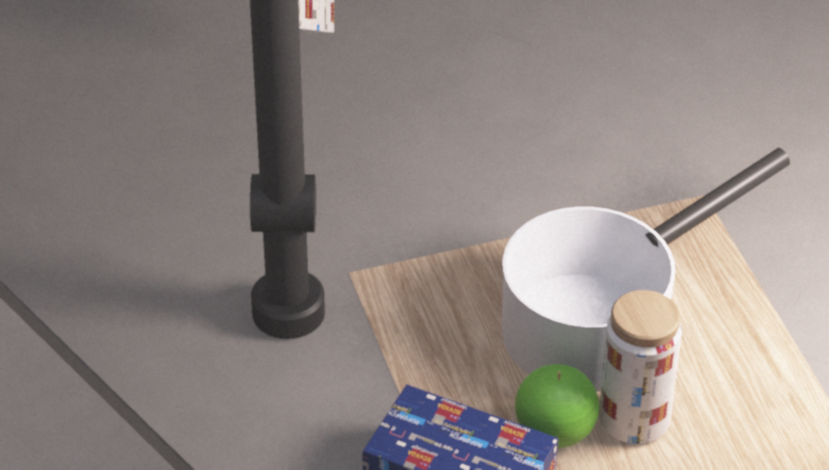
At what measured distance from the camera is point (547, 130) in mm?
2514

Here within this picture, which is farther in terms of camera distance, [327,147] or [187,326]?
[327,147]

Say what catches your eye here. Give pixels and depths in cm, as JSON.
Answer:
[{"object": "pot", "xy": [595, 271], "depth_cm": 233.6}]

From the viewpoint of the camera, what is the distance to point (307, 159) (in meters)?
2.477

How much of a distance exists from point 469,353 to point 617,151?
0.353m

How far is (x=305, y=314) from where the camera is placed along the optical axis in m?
2.258

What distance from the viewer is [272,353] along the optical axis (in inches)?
89.09

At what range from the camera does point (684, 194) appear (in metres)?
2.439

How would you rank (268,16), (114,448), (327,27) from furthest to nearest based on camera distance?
(114,448) → (327,27) → (268,16)

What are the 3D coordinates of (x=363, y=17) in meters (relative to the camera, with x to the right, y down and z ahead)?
(-0.061, -0.258, 2.661)

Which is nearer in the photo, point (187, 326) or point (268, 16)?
point (268, 16)

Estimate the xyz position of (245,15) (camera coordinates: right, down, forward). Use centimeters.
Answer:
(-20.0, -26.0, 266.2)

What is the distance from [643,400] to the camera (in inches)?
83.79

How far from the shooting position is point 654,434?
2.167 meters

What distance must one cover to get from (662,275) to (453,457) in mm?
324

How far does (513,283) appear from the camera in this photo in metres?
2.291

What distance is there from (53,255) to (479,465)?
56.0 centimetres

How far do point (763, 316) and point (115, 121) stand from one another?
0.756m
